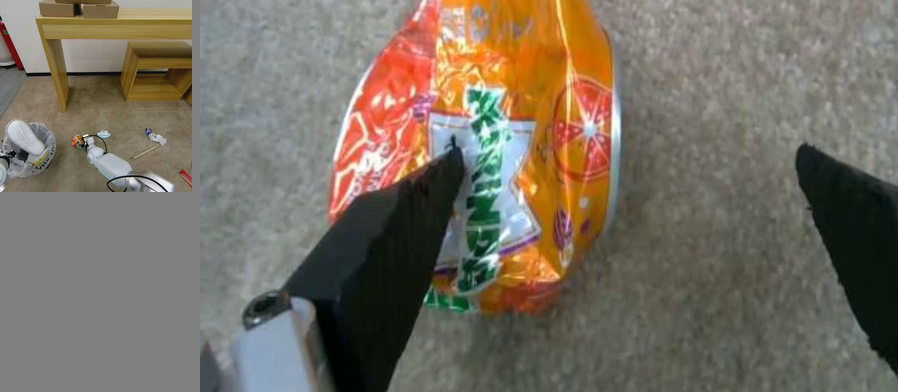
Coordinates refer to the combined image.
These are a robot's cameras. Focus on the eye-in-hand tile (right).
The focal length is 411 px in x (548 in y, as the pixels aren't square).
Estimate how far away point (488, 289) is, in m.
0.11
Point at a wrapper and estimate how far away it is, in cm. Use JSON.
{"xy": [524, 112], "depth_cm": 11.2}
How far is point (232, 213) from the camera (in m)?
0.15
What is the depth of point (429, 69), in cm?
12.5
